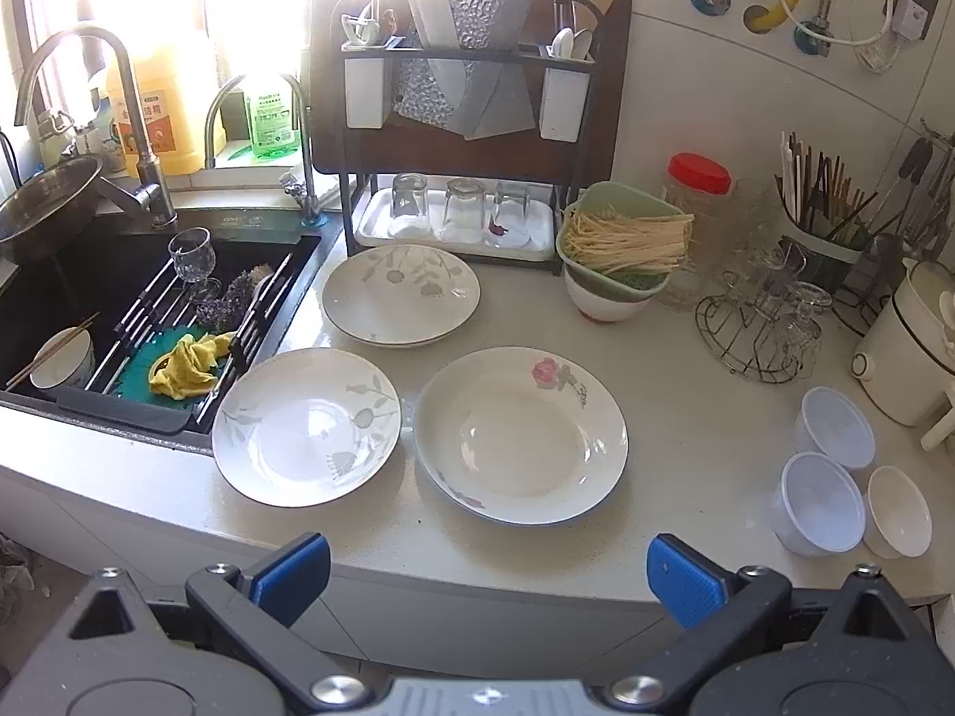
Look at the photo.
**Question:** how wide would u say the rose plate @ (x=520, y=434) is
Use mm.
**Answer:** Approximately 201mm.

**Question:** Let me check the distance from the small white bowl @ (x=898, y=510) to the leaf plate @ (x=306, y=423). Use mm.
**Answer:** Approximately 696mm.

**Question:** Could you work out the distance between the yellow jug @ (x=158, y=116) and the rack @ (x=463, y=149), in mm?
**Answer:** Approximately 542mm.

**Question:** Depth-wise, the leaf plate @ (x=306, y=423) or the rack: which comes first?
**Answer:** The leaf plate.

**Question:** What depth would a depth sensor at the camera report for the bench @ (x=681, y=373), in mm?
**Answer:** Approximately 584mm.

